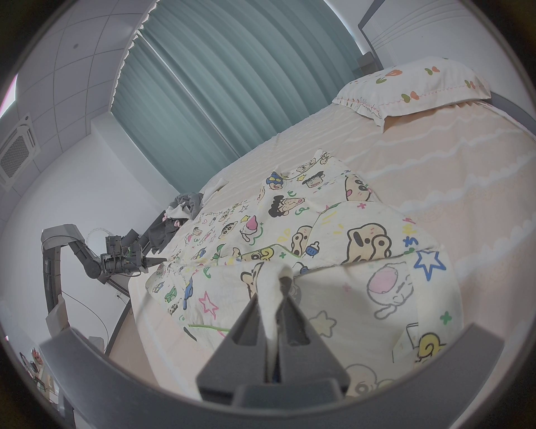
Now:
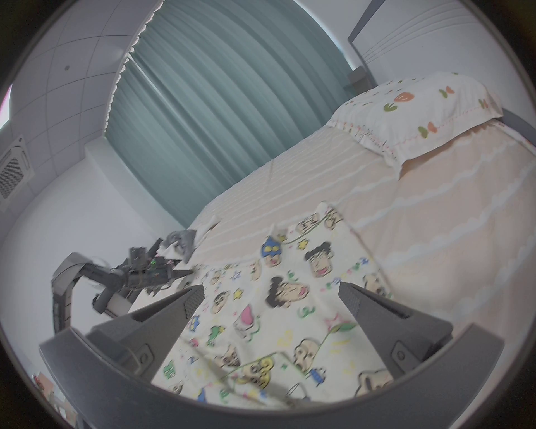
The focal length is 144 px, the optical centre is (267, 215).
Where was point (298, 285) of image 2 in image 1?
[296, 199]
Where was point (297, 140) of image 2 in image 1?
[304, 116]
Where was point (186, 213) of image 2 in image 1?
[191, 187]
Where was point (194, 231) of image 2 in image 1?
[202, 194]
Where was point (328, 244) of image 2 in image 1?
[322, 172]
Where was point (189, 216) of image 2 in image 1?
[194, 189]
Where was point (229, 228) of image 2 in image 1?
[236, 185]
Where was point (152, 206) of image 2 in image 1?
[157, 180]
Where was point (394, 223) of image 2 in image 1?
[374, 155]
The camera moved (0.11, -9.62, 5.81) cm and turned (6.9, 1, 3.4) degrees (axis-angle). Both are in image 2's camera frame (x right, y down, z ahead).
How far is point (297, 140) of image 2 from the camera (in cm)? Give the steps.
In image 1: (304, 116)
Lens distortion: too large to triangulate
Depth ≈ 127.3 cm
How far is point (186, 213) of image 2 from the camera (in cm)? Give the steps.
In image 1: (191, 187)
Lens distortion: too large to triangulate
Depth ≈ 222.7 cm
